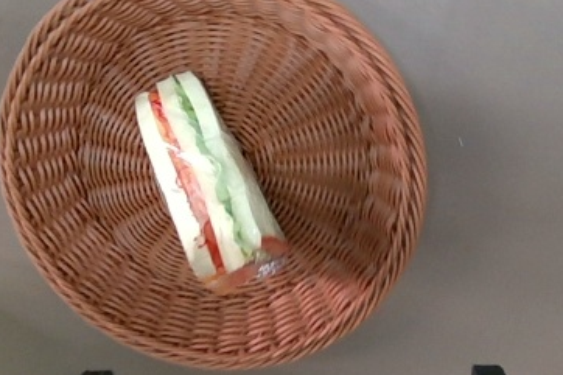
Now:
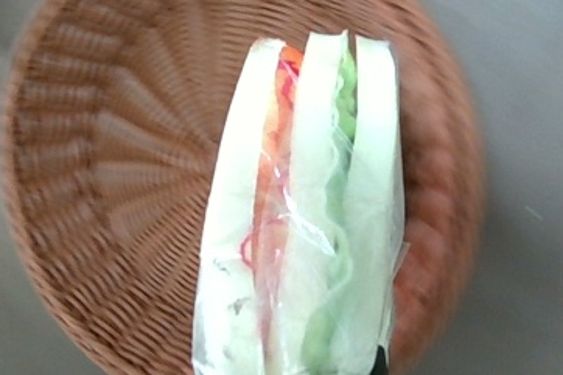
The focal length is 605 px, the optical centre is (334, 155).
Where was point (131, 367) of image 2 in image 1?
[176, 347]
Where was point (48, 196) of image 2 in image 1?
[61, 231]
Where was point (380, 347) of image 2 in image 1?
moved
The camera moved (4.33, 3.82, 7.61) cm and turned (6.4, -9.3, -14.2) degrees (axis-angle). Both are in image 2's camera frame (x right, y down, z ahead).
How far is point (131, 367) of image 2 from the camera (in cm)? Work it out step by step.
Same point in image 1: (176, 347)
Lens distortion: small
Without the rotation = (176, 347) rotated by (-6.4, 9.3, 14.2) degrees = (222, 382)
Shift in x = 222 − 131 = 91 px
Pixels from centre = 222 − 334 = -112 px
Depth = (focal length × move right − pixels from centre × move ahead) / shift = (605 × 4.33 − (-112) × 7.61) / 91 = (2619.65 − (-852.32)) / 91 = 3471.97 / 91 = 38.2 cm
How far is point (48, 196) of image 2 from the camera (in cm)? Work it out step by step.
Same point in image 1: (61, 231)
Lens distortion: small
Without the rotation = (61, 231) rotated by (-6.4, 9.3, 14.2) degrees = (151, 239)
Shift in x = 151 − 48 = 103 px
Pixels from centre = 151 − 334 = -183 px
Depth = (focal length × move right − pixels from centre × move ahead) / shift = (605 × 4.33 − (-183) × 7.61) / 103 = (2619.65 − (-1392.63)) / 103 = 4012.28 / 103 = 39.0 cm
